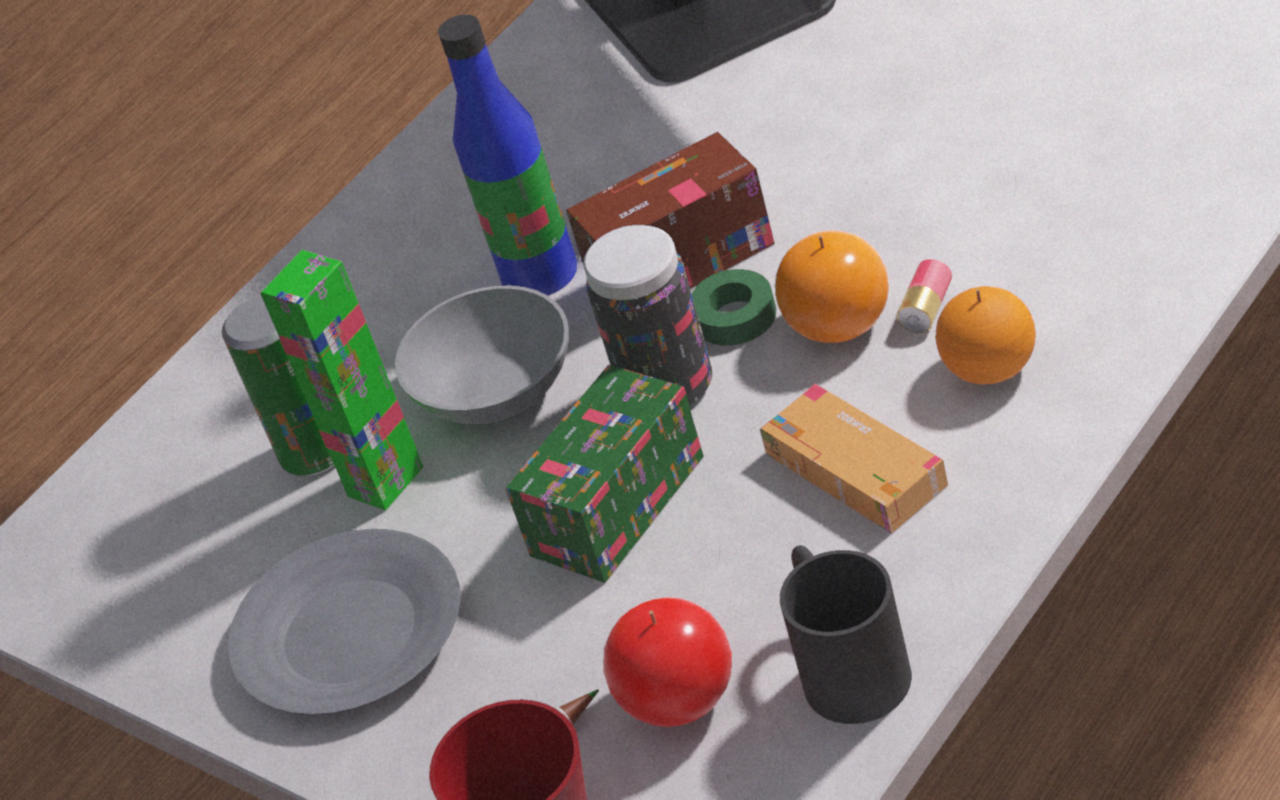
What's the camera's distance to the plate located at x=344, y=621? (in feet) Roughly is fine. Number only. 6
Point x=1001, y=762 or the box located at x=605, y=472: which one is farther away from the camera? point x=1001, y=762
how about the battery located at x=924, y=296, is it farther than 3.9 ft from the camera
True or false? True.
